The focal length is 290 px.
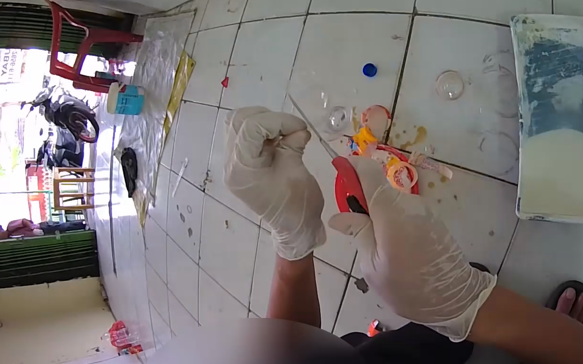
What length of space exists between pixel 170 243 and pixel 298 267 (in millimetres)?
1165

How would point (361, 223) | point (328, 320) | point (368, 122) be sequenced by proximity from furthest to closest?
point (328, 320) > point (368, 122) > point (361, 223)

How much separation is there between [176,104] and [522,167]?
1.248 m

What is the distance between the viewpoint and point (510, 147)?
407mm

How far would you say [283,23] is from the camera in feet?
2.505

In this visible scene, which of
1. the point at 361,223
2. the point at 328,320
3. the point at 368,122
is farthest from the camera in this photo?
the point at 328,320

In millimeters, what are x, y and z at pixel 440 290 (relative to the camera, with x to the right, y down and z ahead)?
(101, 77, 173)

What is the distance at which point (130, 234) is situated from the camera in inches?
67.75

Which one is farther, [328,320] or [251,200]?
[328,320]

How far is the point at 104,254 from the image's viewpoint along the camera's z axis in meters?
2.582

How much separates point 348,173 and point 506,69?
44.6cm

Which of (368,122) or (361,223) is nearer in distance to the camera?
(361,223)

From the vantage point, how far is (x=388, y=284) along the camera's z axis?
187mm

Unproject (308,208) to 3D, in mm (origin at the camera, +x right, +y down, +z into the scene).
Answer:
(14, 22, 238)

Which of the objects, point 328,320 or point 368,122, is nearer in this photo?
point 368,122

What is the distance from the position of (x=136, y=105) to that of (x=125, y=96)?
92 millimetres

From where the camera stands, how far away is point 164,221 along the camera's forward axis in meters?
1.299

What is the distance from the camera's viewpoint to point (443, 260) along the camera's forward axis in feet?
0.593

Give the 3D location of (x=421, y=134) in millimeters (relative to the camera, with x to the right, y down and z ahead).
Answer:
(253, -93, 526)

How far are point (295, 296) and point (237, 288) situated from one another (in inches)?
28.07

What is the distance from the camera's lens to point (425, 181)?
523 mm

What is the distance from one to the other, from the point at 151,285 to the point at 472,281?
1.775 meters

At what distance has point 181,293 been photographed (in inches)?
48.88
